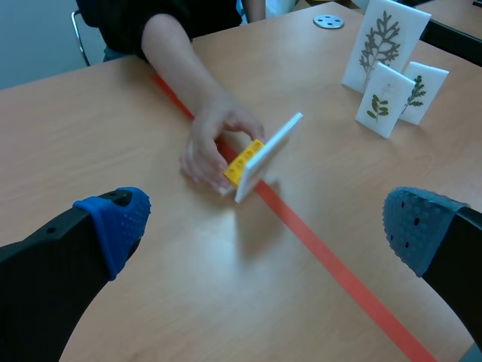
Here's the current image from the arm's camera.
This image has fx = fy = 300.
Prompt: Counting pixel columns from the left edge, does the white card at pixel (388, 90) come after the middle column?
(A) no
(B) yes
Response: (B) yes

Prompt: To stop the small yellow brick at pixel (233, 173) from being pushed sideways into the white card at pixel (388, 90), which side of the small yellow brick at pixel (233, 173) should a stopper go on, left or right, as the camera sees it?
(A) left
(B) right
Response: (B) right

